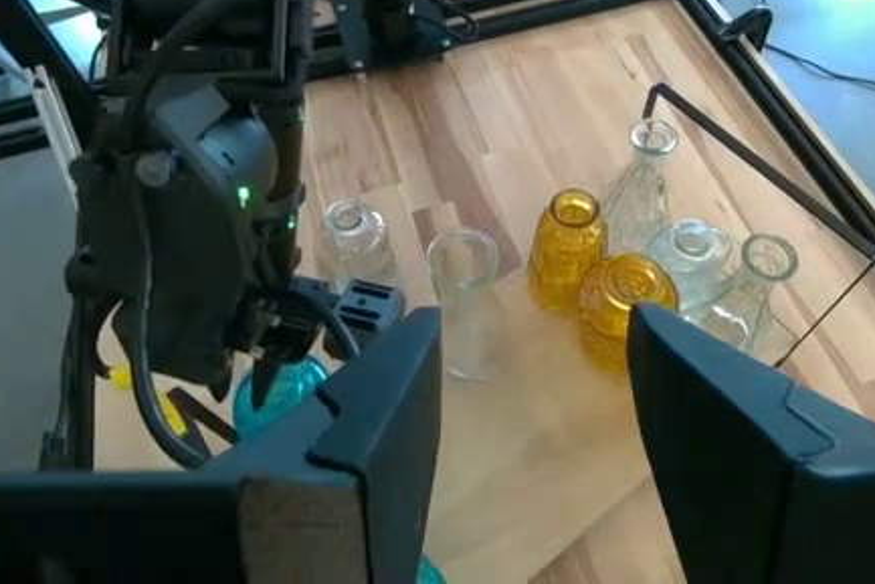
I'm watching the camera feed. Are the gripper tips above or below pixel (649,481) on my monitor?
The gripper tips appear above pixel (649,481) in the picture.
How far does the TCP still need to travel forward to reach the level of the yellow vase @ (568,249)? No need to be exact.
Estimated 36 cm.
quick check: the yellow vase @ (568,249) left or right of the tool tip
Right, that's it.
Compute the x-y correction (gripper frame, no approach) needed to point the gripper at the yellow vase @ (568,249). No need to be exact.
The gripper should go 6 cm to the right and 14 cm down.
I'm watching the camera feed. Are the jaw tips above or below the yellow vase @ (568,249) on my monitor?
The jaw tips appear below the yellow vase @ (568,249) in the picture.
